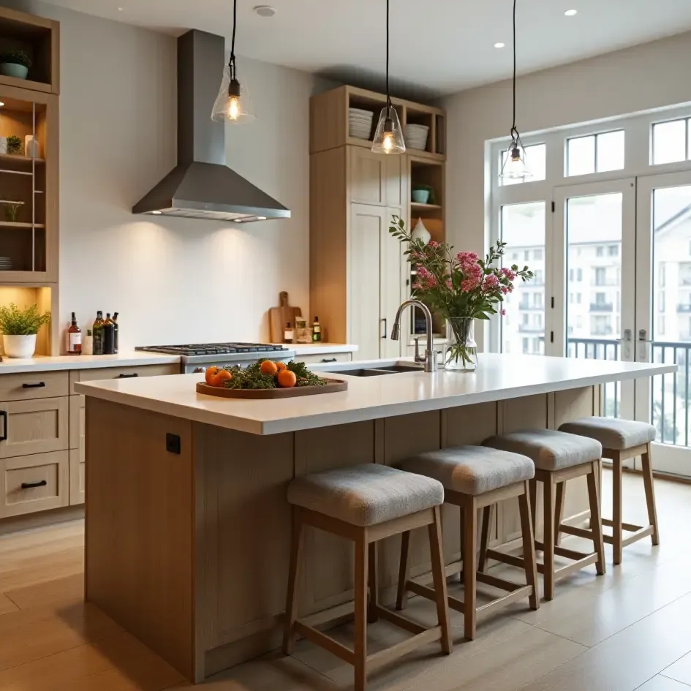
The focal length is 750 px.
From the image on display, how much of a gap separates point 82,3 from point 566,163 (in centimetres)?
357

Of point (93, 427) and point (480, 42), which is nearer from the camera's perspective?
point (93, 427)

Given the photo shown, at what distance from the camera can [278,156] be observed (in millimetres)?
5786

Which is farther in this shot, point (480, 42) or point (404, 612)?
point (480, 42)

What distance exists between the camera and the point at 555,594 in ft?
10.3

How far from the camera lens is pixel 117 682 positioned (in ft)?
7.91

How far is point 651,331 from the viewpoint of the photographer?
5.28 m

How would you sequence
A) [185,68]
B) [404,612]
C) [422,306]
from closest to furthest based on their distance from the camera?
[404,612] < [422,306] < [185,68]

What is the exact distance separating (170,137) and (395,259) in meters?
2.00

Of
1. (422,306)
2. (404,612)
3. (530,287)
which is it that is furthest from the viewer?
(530,287)

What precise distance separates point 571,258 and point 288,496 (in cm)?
390

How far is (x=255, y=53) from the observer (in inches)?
215

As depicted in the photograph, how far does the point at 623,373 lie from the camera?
139 inches

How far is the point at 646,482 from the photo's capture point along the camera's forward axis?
3719mm

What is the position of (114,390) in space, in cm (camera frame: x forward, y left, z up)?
(275, 85, -17)

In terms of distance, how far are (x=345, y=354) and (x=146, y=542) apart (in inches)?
117

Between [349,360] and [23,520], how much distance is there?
8.11ft

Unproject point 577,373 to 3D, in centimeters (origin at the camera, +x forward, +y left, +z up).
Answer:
(342, -106, -13)

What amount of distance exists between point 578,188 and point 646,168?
1.79 feet

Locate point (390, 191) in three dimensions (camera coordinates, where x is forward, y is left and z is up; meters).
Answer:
(6.00, -0.36, 1.23)

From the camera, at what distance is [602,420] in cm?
375

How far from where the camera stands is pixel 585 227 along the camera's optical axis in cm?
565
